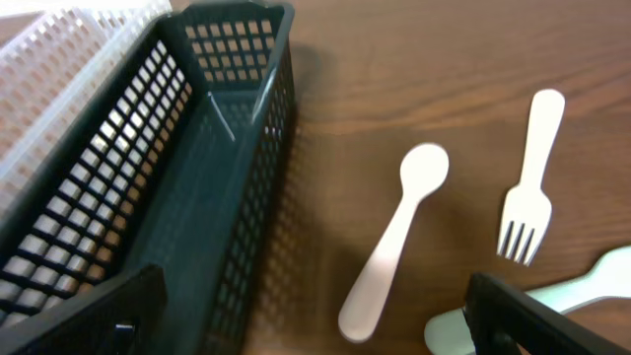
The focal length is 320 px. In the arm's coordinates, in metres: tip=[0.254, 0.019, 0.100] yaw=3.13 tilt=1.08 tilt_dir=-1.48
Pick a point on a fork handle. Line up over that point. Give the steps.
Fork handle: at (548, 102)
Going straight down, the gripper lands at: (348, 352)
Offset right in the image ≈ 0.180 m
Offset up in the image ≈ 0.182 m
Image right, in the arm's axes = (cos(yaw), sin(yaw)) = (cos(3.13), sin(3.13)) = (-1.000, 0.012)
Image up, in the arm's axes = (-sin(yaw), cos(yaw)) = (-0.012, -1.000)
Move = offset right × image right + offset up × image up = 0.180 × (-1.000, 0.012) + 0.182 × (-0.012, -1.000) = (-0.182, -0.180) m
Target = tip + move = (0.254, 0.019) + (-0.182, -0.180) = (0.072, -0.161) m
Distance to move = √((-0.182)² + (-0.180)²) = 0.256 m
Lined up before moving (within 0.02 m)? 0.256 ≥ 0.02, so no
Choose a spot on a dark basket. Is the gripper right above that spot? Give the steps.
Dark basket: at (148, 193)
Going straight down, the gripper lands at: (348, 352)
Offset right in the image ≈ -0.155 m
Offset up in the image ≈ 0.115 m
Image right, in the arm's axes = (cos(yaw), sin(yaw)) = (cos(3.13), sin(3.13)) = (-1.000, 0.012)
Image up, in the arm's axes = (-sin(yaw), cos(yaw)) = (-0.012, -1.000)
Move = offset right × image right + offset up × image up = -0.155 × (-1.000, 0.012) + 0.115 × (-0.012, -1.000) = (0.154, -0.117) m
Target = tip + move = (0.254, 0.019) + (0.154, -0.117) = (0.408, -0.098) m
Distance to move = √(0.154² + (-0.117)²) = 0.193 m
Lined up (within 0.02 m)? 0.193 ≥ 0.02, so no
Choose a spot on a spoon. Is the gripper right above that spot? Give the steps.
Spoon: at (426, 161)
Going straight down, the gripper lands at: (348, 352)
Offset right in the image ≈ 0.069 m
Offset up in the image ≈ 0.132 m
Image right, in the arm's axes = (cos(yaw), sin(yaw)) = (cos(3.13), sin(3.13)) = (-1.000, 0.012)
Image up, in the arm's axes = (-sin(yaw), cos(yaw)) = (-0.012, -1.000)
Move = offset right × image right + offset up × image up = 0.069 × (-1.000, 0.012) + 0.132 × (-0.012, -1.000) = (-0.071, -0.131) m
Target = tip + move = (0.254, 0.019) + (-0.071, -0.131) = (0.183, -0.112) m
Distance to move = √((-0.071)² + (-0.131)²) = 0.149 m
Lined up (within 0.02 m)? 0.149 ≥ 0.02, so no
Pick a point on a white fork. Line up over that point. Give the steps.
White fork: at (526, 213)
Going straight down, the gripper lands at: (348, 352)
Offset right in the image ≈ 0.124 m
Offset up in the image ≈ 0.079 m
Image right, in the arm's axes = (cos(yaw), sin(yaw)) = (cos(3.13), sin(3.13)) = (-1.000, 0.012)
Image up, in the arm's axes = (-sin(yaw), cos(yaw)) = (-0.012, -1.000)
Move = offset right × image right + offset up × image up = 0.124 × (-1.000, 0.012) + 0.079 × (-0.012, -1.000) = (-0.125, -0.078) m
Target = tip + move = (0.254, 0.019) + (-0.125, -0.078) = (0.129, -0.059) m
Distance to move = √((-0.125)² + (-0.078)²) = 0.147 m
Lined up before moving (within 0.02 m)? 0.147 ≥ 0.02, so no
